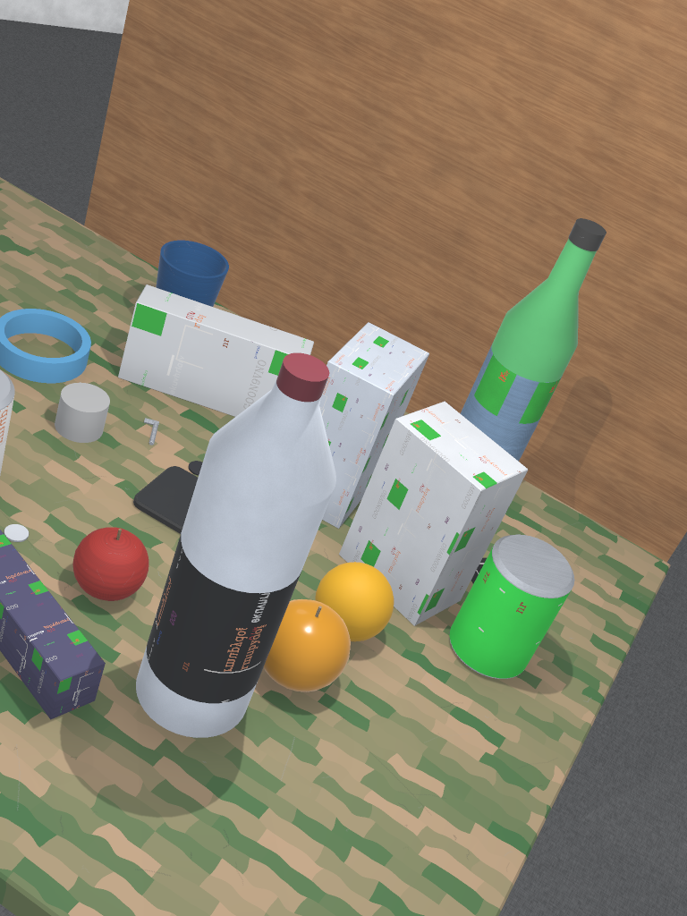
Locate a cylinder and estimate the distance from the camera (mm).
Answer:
(81,412), 1082 mm

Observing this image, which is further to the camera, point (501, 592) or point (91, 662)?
point (501, 592)

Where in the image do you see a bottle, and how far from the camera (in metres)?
(533, 348), 1.127 metres

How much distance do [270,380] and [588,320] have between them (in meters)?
0.470

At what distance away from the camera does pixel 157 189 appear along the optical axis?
166.6cm

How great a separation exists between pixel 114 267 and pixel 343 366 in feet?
1.446

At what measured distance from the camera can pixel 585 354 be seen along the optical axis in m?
1.472

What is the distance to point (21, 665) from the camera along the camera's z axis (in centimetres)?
86.6

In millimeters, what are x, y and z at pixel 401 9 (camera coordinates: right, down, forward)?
(68, -529, 1396)

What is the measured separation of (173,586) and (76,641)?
3.73 inches

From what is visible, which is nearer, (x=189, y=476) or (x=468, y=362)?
(x=189, y=476)

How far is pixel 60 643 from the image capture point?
2.798ft

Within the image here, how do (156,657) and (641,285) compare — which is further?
(641,285)

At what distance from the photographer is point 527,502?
49.30 inches

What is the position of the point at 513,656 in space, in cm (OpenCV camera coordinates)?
(14.4, 16.8, 100.6)

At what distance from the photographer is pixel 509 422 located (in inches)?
46.32

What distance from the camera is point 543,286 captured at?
1.124 metres

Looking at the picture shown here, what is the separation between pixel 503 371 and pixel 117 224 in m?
0.793

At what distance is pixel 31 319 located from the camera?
1204 millimetres
